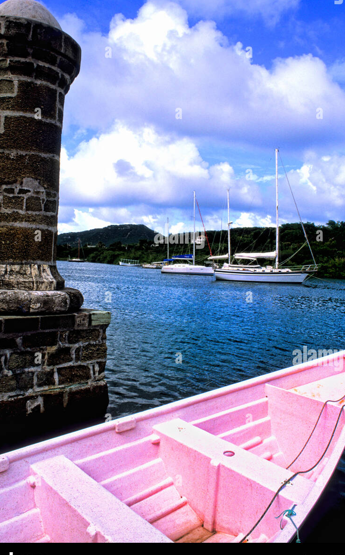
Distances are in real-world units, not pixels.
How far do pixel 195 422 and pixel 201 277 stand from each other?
5262cm

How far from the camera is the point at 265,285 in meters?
42.7

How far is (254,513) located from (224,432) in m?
1.62

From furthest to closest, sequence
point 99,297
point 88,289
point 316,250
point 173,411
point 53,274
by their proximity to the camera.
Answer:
1. point 316,250
2. point 88,289
3. point 99,297
4. point 53,274
5. point 173,411

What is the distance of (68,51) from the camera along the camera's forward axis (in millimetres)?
4961

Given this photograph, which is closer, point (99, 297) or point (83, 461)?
point (83, 461)

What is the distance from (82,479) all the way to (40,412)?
1935 mm

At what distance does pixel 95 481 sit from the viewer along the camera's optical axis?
286 cm

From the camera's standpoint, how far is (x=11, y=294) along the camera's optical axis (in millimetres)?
4541

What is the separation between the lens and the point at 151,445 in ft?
12.4

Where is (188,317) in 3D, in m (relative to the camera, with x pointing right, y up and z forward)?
(0.76, -1.90, 19.46)

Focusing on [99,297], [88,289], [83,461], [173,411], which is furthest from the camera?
[88,289]

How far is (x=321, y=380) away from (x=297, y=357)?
6476 millimetres

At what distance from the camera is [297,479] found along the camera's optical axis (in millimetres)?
3045

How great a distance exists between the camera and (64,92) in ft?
17.1

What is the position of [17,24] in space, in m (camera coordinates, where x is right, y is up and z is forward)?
(-1.79, 2.91, 4.57)

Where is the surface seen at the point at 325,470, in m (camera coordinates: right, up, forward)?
(1.23, -1.55, 3.32)

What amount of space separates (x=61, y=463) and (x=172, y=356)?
8409 millimetres

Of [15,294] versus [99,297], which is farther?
[99,297]

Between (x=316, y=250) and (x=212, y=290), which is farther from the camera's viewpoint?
(x=316, y=250)

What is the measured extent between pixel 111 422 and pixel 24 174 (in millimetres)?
2994

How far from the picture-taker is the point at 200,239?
6870cm

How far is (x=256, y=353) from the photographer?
40.6ft
